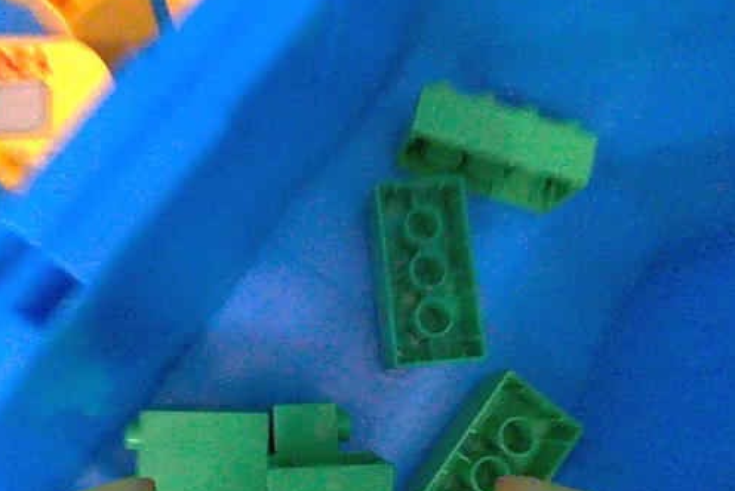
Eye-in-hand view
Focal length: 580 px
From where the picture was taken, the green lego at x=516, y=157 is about 8 inches away.
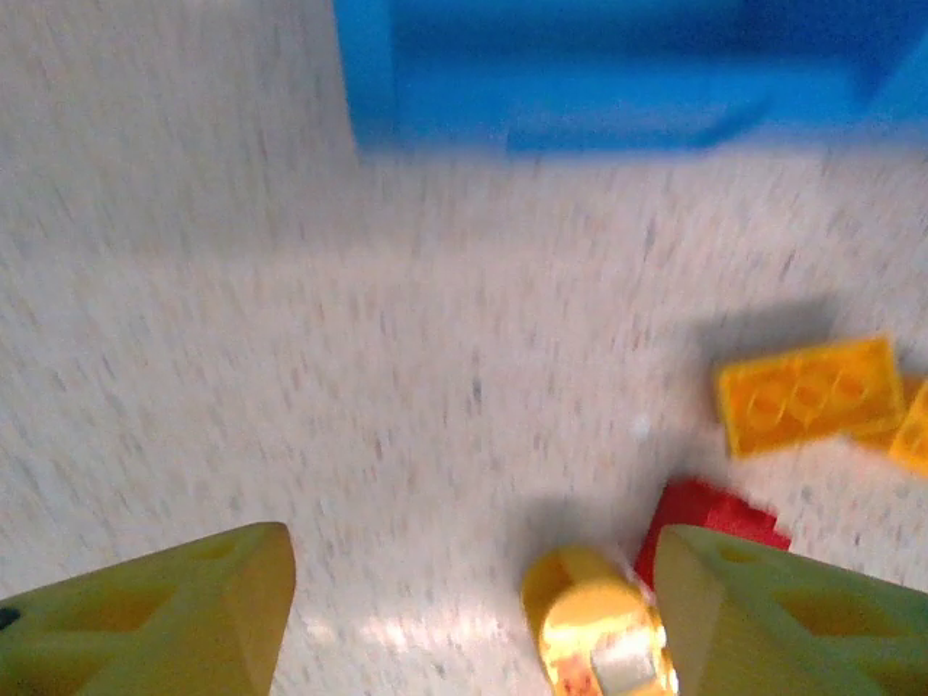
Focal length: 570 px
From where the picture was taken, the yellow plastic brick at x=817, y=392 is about 8 inches away.
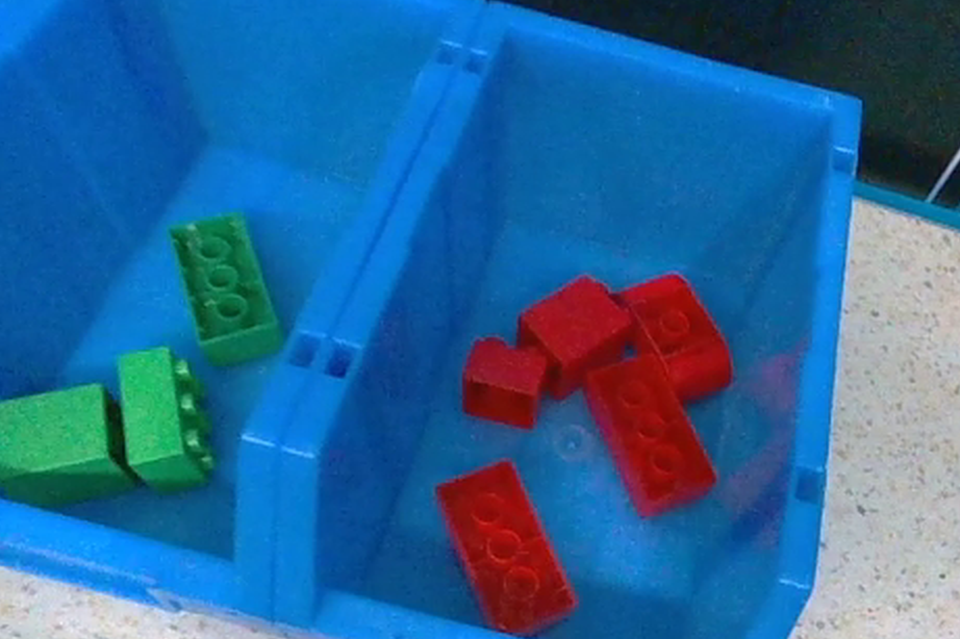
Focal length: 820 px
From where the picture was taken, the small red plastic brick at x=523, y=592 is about 12 inches away.
